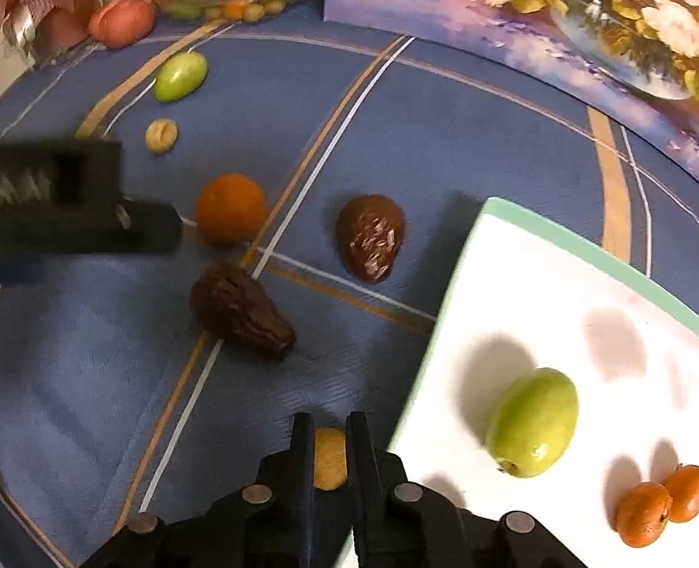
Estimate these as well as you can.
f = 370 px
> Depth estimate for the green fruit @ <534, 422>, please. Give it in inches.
4.7 in
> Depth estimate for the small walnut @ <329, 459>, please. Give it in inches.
4.9 in
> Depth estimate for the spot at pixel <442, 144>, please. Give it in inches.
8.9 in
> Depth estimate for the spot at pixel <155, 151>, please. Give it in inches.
8.7 in
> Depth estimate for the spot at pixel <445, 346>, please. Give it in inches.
6.5 in
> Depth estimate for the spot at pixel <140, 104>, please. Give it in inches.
10.0 in
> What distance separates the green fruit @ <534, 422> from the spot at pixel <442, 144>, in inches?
7.1 in
